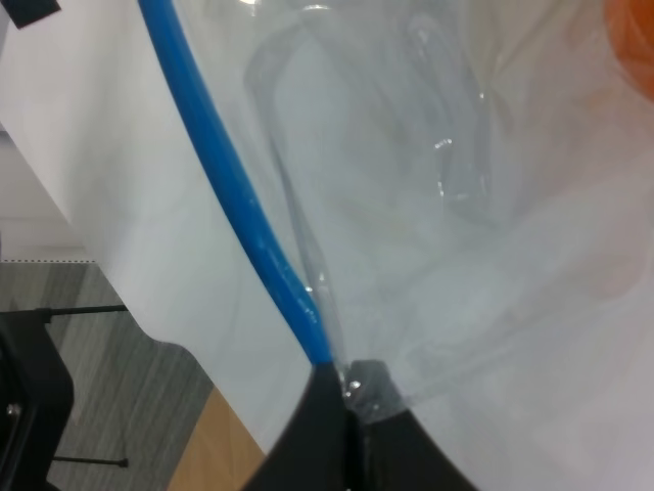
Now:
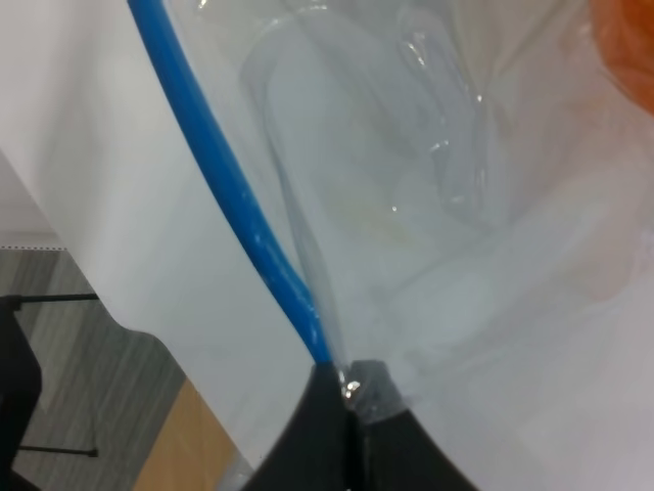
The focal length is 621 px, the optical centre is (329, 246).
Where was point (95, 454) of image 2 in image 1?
[125, 464]
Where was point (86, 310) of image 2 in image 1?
[114, 321]
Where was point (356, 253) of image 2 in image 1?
[379, 258]
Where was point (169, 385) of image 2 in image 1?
[197, 393]
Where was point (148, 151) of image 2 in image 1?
[172, 164]
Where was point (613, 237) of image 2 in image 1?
[639, 237]
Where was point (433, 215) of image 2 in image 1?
[456, 219]
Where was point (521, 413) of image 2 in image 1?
[550, 416]
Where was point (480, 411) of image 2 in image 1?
[508, 415]
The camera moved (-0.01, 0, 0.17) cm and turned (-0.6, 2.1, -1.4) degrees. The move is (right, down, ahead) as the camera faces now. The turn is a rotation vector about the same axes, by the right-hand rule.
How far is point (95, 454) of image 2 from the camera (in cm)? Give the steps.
Match in image 1: (125, 464)
Lens distortion: small
Corrected for the turn = (125, 464) rotated by (0.6, -2.1, 1.4) degrees = (95, 454)
Disparity in x = 95 - 95 = 0 px, too small to triangulate
Depth by eye ≈ 174.1 cm
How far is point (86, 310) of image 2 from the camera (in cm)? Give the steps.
Match in image 1: (114, 321)
Lens distortion: small
Corrected for the turn = (114, 321) rotated by (0.6, -2.1, 1.4) degrees = (87, 310)
Disparity in x = 87 - 86 = 1 px, too small to triangulate
Depth by eye ≈ 180.5 cm
